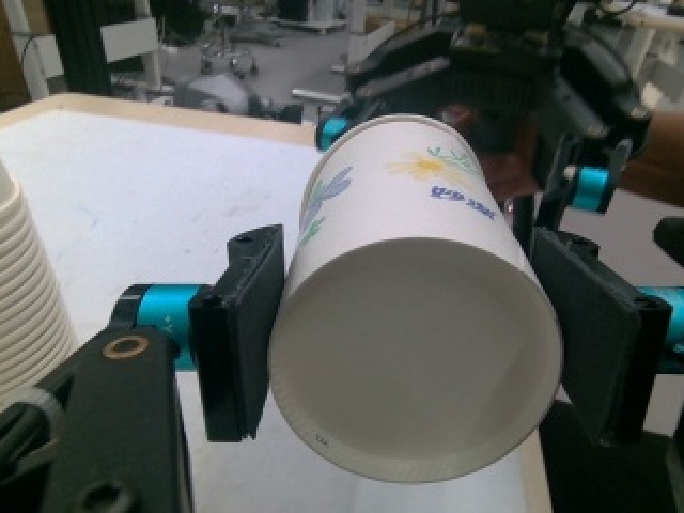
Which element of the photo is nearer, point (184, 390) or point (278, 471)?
point (278, 471)

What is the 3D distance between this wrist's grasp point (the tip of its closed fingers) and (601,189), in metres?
0.089

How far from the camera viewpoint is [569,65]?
202 millimetres

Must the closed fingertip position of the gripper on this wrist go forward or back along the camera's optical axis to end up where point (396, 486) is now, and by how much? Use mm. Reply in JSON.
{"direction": "forward", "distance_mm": 91}

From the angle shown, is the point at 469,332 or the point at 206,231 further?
the point at 206,231

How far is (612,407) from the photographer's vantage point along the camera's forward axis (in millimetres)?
68

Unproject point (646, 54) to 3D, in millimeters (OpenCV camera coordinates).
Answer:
(2062, -1369, 3009)

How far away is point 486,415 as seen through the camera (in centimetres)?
7.9

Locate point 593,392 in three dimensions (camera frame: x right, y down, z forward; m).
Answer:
(0.041, 0.022, 0.073)

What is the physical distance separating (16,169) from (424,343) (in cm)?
47.1

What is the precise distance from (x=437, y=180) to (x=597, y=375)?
4.5 centimetres

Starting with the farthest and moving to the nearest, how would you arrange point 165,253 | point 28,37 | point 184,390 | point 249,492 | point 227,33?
point 227,33 → point 28,37 → point 165,253 → point 184,390 → point 249,492

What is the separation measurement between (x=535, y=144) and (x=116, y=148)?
41.7 centimetres

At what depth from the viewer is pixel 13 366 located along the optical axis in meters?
0.201

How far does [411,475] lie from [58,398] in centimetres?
5.9

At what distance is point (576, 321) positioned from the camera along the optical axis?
0.079 m

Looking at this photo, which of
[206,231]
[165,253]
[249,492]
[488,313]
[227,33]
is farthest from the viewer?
[227,33]

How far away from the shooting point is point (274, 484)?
0.202m

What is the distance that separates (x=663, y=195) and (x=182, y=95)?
2.005 metres

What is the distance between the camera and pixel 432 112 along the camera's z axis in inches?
8.59

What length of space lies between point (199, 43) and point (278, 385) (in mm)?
4131

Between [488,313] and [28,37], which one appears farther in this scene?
[28,37]

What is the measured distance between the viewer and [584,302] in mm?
77

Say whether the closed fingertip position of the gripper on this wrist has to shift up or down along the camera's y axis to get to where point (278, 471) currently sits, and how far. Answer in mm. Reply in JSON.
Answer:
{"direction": "down", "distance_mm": 88}

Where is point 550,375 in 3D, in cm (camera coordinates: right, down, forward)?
(3.5, 2.0, 7.5)

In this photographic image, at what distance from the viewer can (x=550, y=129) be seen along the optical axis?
7.34 inches

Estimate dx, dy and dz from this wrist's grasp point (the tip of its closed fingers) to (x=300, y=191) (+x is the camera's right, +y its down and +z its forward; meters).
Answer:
(-0.053, -0.067, 0.316)
